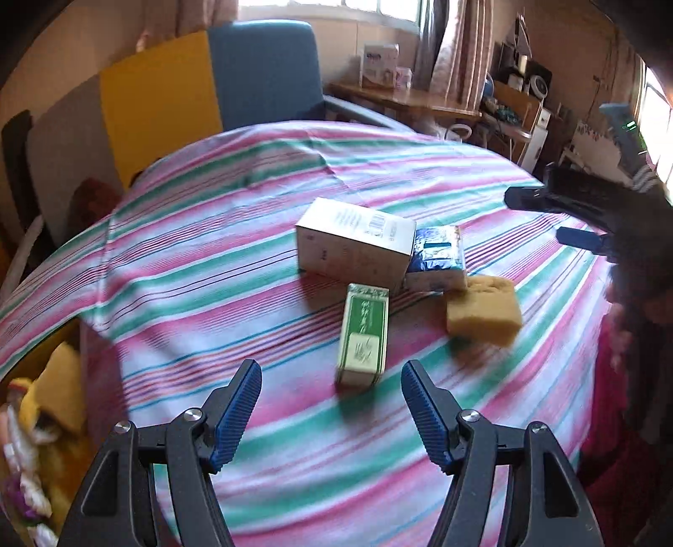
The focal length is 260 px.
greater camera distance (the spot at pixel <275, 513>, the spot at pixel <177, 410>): spot at pixel <177, 410>
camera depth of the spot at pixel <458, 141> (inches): 35
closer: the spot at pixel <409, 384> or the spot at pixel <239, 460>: spot at pixel <409, 384>
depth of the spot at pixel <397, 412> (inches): 6
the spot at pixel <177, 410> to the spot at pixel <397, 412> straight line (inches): 6
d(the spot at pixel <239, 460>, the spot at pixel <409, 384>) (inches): 5
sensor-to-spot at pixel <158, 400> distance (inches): 6
